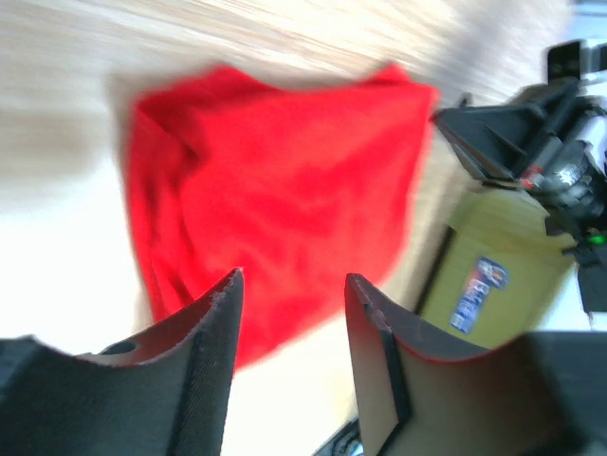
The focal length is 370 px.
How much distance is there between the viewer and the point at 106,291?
0.605ft

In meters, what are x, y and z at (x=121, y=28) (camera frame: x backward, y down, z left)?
(-0.141, -0.077, 0.070)

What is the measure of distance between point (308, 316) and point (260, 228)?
0.094m

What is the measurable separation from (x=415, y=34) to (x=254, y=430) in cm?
39.2

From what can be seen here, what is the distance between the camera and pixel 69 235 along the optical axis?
0.160 metres

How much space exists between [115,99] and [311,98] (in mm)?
109

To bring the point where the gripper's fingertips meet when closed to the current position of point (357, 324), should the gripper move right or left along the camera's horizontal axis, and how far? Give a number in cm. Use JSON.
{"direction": "right", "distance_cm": 2.0}

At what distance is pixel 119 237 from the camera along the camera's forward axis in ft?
0.584

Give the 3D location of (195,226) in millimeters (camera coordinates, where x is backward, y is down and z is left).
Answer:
(-194, -2, 56)

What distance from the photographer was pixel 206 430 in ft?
0.284

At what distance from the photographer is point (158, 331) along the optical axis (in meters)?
0.085

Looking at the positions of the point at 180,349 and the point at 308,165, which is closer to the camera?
the point at 180,349

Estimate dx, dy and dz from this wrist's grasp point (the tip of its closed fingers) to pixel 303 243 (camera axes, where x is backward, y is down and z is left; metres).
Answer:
(-0.112, -0.009, -0.003)

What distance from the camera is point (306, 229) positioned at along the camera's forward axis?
260mm

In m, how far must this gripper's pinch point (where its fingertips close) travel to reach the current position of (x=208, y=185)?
0.072

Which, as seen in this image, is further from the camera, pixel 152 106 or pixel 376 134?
pixel 376 134

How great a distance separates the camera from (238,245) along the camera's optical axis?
0.721 ft

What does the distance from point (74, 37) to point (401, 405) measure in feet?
0.511

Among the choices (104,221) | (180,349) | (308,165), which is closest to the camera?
(180,349)

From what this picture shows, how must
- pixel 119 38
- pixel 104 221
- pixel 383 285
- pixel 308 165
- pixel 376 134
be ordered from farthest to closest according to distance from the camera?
pixel 383 285 > pixel 376 134 > pixel 308 165 > pixel 104 221 > pixel 119 38

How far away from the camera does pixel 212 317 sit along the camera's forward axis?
9.5cm

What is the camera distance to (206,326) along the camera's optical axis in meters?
0.089

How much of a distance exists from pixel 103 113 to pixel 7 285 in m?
0.080

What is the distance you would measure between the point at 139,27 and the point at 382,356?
0.490 feet

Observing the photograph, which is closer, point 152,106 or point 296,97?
point 152,106

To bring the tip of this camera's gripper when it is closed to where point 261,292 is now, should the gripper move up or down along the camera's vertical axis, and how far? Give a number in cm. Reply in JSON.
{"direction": "down", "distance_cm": 2.3}

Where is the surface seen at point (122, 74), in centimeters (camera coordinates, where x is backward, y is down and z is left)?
(-14.8, -6.2, 7.3)
